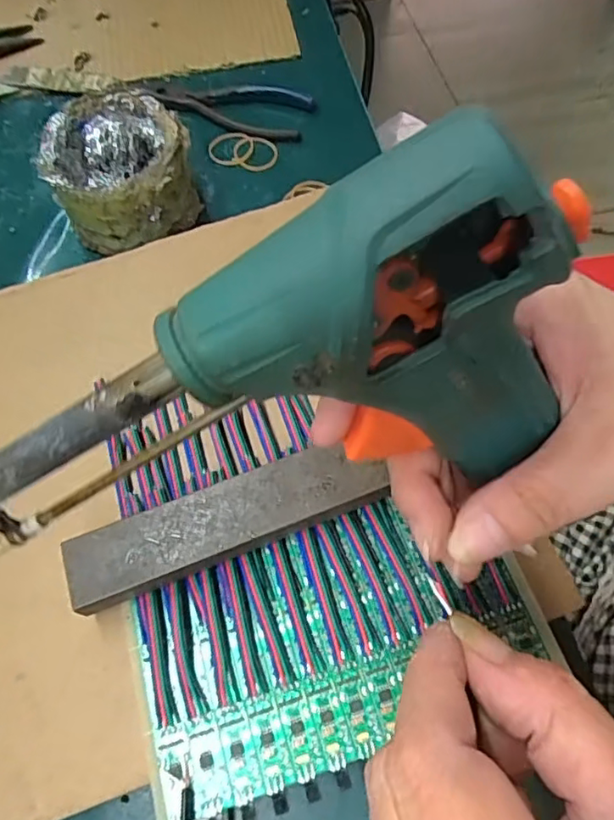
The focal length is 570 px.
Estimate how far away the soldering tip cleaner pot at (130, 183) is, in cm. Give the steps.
Endpoints: (91, 93), (144, 245)
Real size ≈ 10.1 cm
Size in the image = √((144 − 91)² + (245 − 93)²) = 161 px
Depth = focal length × real size / size in the image = 570 × 10.1 / 161 = 35.8 cm
